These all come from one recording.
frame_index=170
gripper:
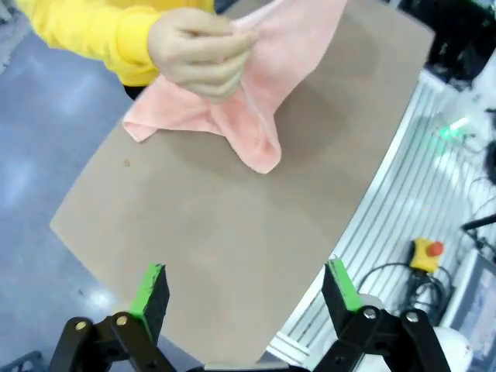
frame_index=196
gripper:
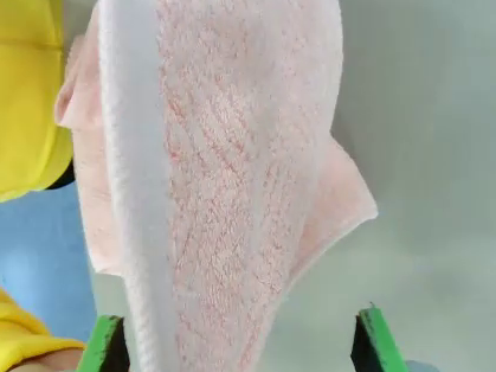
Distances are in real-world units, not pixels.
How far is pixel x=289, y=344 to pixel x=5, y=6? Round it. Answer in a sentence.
The vector from pixel x=289, y=344 to pixel x=5, y=6 has a length of 22 inches.
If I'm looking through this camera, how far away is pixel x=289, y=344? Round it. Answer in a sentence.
Pixel x=289, y=344 lies at roughly 21 inches from the camera.
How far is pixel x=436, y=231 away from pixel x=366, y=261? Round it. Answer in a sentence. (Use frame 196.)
The distance of pixel x=436, y=231 from pixel x=366, y=261 is about 3 inches.
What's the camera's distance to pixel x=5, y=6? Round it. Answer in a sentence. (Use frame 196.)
Pixel x=5, y=6 lies at roughly 17 inches from the camera.
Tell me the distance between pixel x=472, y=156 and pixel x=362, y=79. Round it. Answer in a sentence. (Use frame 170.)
distance from pixel x=472, y=156 to pixel x=362, y=79 is roughly 20 inches
